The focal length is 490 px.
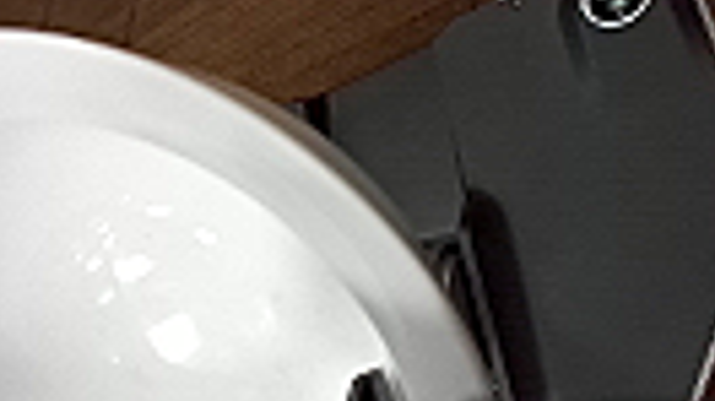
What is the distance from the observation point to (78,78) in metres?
0.11

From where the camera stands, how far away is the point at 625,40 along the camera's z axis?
1.378 ft

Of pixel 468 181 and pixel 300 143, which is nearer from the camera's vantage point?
pixel 300 143

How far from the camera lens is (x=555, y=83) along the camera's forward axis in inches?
17.74

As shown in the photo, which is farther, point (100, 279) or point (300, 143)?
point (100, 279)

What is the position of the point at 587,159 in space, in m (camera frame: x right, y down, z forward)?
(0.199, -0.036, 0.430)

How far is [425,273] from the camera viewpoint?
0.11 metres

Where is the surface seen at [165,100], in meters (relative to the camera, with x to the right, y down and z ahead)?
(-0.042, -0.022, 0.105)

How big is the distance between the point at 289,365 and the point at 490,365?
1.028 ft

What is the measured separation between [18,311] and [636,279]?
0.41m

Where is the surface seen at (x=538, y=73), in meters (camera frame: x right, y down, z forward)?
(0.170, -0.120, 0.460)

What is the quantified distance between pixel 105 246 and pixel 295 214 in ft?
0.23

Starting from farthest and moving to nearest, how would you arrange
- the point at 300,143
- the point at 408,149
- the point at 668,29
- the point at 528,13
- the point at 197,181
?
1. the point at 408,149
2. the point at 528,13
3. the point at 668,29
4. the point at 197,181
5. the point at 300,143

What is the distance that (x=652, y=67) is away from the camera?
0.41 meters

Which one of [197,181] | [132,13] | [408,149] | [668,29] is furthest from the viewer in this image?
[132,13]

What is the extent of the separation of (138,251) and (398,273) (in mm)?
84

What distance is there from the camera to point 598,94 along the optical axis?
42.9cm

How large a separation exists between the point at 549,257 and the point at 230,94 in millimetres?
391

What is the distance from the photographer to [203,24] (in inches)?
35.94

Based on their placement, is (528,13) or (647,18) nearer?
(647,18)

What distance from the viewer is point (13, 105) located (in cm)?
11.8

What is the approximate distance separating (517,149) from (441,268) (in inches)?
5.41

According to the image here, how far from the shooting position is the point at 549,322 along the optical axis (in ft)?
1.41
